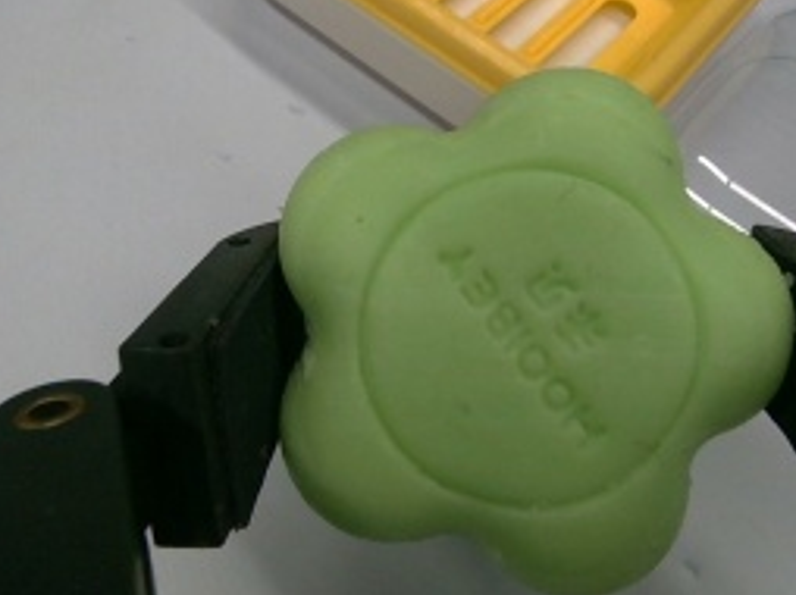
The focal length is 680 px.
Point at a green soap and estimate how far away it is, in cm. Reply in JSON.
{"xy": [549, 314], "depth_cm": 7.2}
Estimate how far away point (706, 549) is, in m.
0.137
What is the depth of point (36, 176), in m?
0.166
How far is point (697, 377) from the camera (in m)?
0.072
